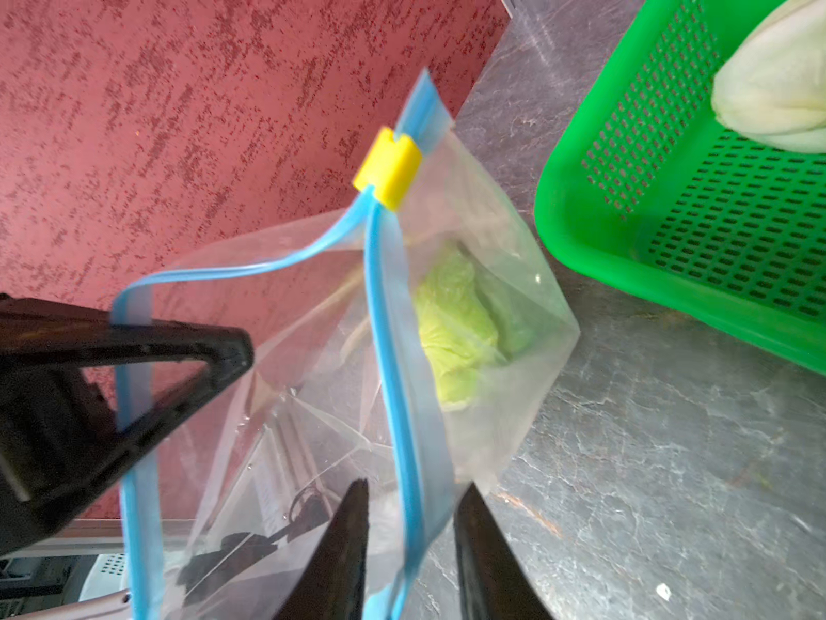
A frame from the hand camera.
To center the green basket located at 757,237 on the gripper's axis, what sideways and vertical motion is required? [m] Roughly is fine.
Right by 0.23 meters / up by 0.02 meters
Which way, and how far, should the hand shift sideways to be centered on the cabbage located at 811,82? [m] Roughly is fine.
Right by 0.22 meters
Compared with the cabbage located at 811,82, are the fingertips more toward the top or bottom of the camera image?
Bottom
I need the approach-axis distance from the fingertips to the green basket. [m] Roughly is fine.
About 0.16 meters
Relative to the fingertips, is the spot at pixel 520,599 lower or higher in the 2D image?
Lower
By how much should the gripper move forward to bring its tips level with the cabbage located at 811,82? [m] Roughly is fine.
About 0.15 meters
